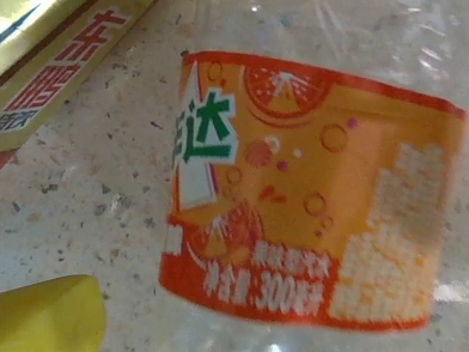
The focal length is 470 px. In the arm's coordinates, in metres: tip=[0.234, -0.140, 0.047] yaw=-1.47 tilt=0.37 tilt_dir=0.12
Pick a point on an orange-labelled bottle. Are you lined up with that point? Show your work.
Orange-labelled bottle: at (318, 205)
Spot straight below the gripper: (306, 302)
Gap right in the picture ≈ 0.002 m
Gap up in the picture ≈ 0.025 m
Picture right, in the arm's axes = (cos(yaw), sin(yaw)) = (cos(-1.47), sin(-1.47)) = (0.101, -0.995)
Picture up, in the arm's axes = (-sin(yaw), cos(yaw)) = (0.995, 0.101)
Move = gap right · picture right + gap up · picture up = 0.002 · (0.101, -0.995) + 0.025 · (0.995, 0.101) = (0.025, 0.001) m
New position = tip + move = (0.234, -0.140) + (0.025, 0.001) = (0.259, -0.139) m
Length of the move = √(0.025² + 0.001²) = 0.025 m
Lined up (within 0.02 m)? 0.025 ≥ 0.02, so no
